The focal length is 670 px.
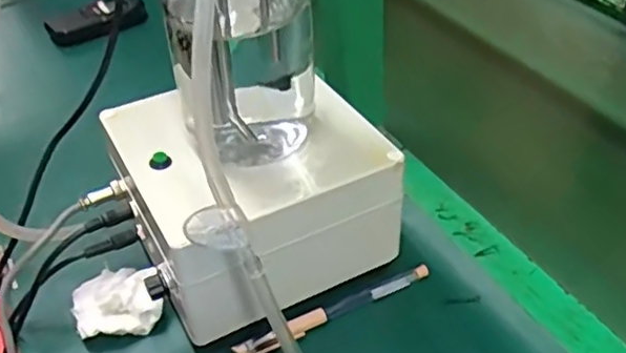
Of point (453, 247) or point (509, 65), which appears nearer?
point (453, 247)

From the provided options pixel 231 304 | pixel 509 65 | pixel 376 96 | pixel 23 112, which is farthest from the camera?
pixel 509 65

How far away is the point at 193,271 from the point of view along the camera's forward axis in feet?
1.278

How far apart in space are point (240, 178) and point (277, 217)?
0.046 meters

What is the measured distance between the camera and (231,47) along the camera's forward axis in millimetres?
376

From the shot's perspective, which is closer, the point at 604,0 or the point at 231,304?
the point at 231,304

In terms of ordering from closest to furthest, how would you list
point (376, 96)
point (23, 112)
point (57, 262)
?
point (57, 262) < point (376, 96) < point (23, 112)

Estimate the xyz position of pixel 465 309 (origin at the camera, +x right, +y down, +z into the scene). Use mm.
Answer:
(106, 92, 461)

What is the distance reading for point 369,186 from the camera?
1.384ft

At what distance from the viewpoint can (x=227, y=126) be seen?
1.379 feet

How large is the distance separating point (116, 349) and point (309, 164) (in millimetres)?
183

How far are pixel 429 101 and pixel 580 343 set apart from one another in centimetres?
59.9

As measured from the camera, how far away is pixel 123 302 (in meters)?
0.457

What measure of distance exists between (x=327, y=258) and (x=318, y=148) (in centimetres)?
7.3

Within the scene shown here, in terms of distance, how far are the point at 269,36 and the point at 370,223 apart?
0.141 metres

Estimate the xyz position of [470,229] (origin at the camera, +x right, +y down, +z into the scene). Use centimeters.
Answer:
(12.2, 4.1, 51.9)

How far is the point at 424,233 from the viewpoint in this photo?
0.513 m

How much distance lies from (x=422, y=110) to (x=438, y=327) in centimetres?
57.9

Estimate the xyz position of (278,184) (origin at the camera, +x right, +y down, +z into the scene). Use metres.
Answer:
(-0.021, 0.005, 0.412)

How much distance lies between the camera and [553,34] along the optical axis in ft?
2.534

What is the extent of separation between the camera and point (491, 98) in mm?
972

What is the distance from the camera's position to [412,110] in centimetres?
99.4

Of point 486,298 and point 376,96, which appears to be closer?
point 486,298
